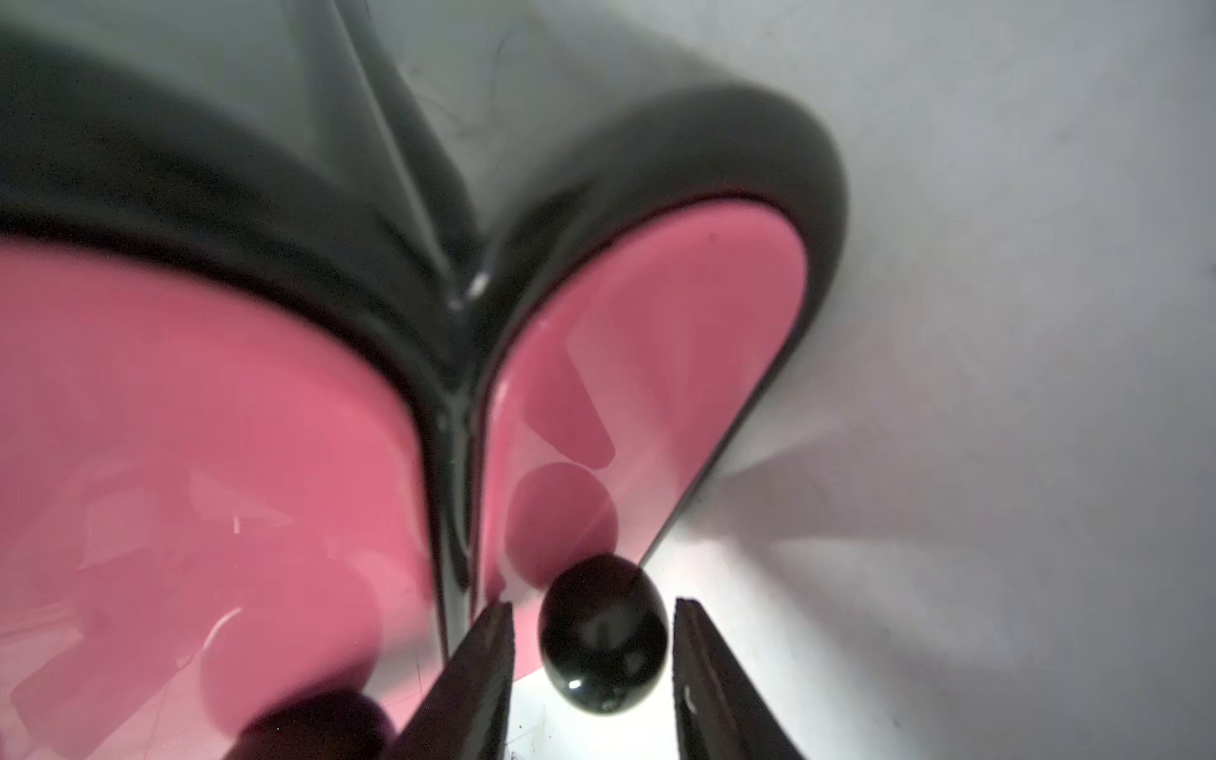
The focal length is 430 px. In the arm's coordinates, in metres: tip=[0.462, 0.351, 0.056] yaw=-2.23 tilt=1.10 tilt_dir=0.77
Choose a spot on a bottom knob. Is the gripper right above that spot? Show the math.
Bottom knob: at (601, 648)
Spot straight below the gripper: (597, 623)
Gap right in the image ≈ 0.007 m
Gap up in the image ≈ 0.002 m
Image right, in the arm's axes = (cos(yaw), sin(yaw)) = (cos(-2.23), sin(-2.23)) = (-0.612, -0.790)
Image up, in the arm's axes = (-sin(yaw), cos(yaw)) = (0.790, -0.612)
Move = gap right × image right + gap up × image up = 0.007 × (-0.612, -0.790) + 0.002 × (0.790, -0.612) = (-0.003, -0.007) m
New position = tip + move = (0.462, 0.351) + (-0.003, -0.007) = (0.459, 0.344) m
Length of the move = √((-0.003)² + (-0.007)²) = 0.008 m
Lined up (within 0.02 m)? 0.008 < 0.02, so yes
